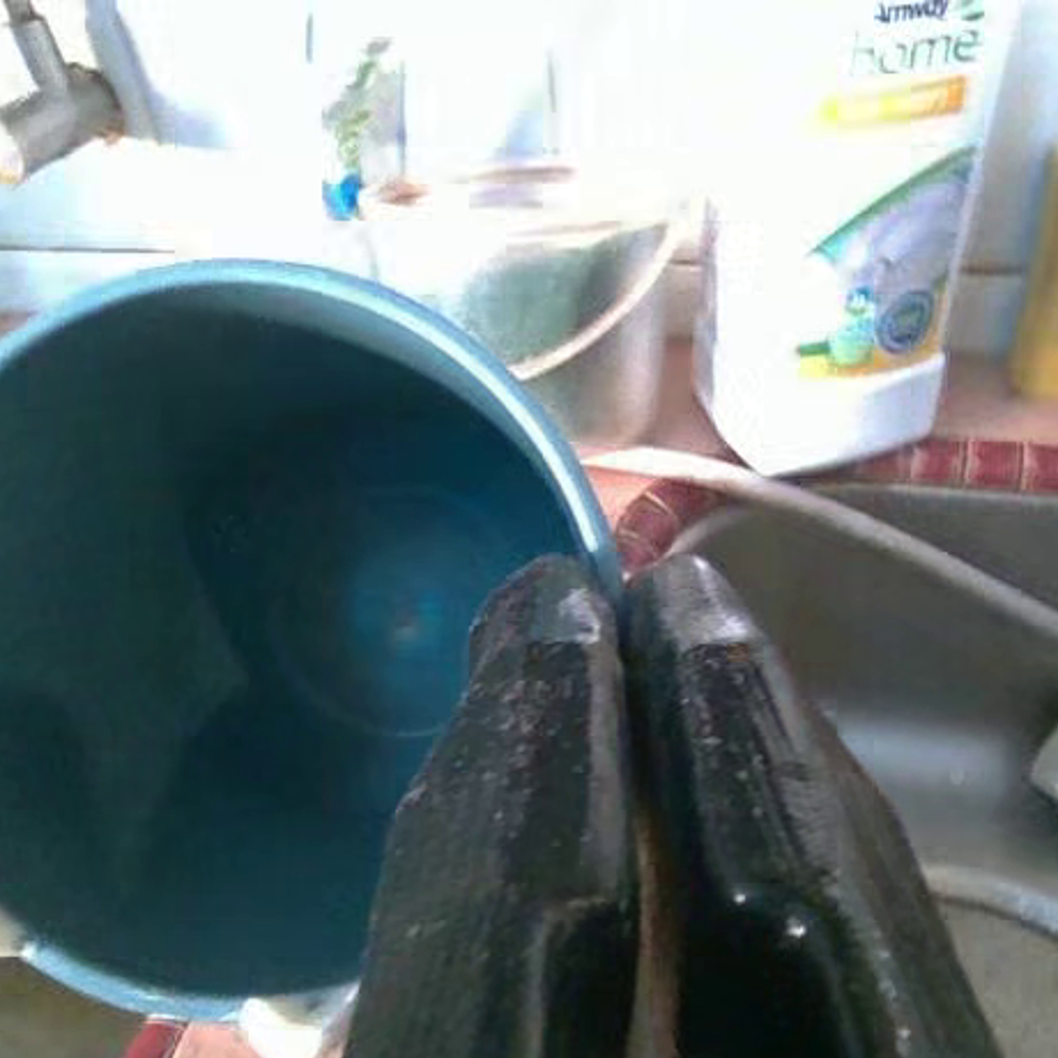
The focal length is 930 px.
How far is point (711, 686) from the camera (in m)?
0.069
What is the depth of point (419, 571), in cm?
17.0
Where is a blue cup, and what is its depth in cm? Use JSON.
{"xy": [187, 550], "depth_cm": 15.6}
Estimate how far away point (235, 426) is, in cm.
14.6
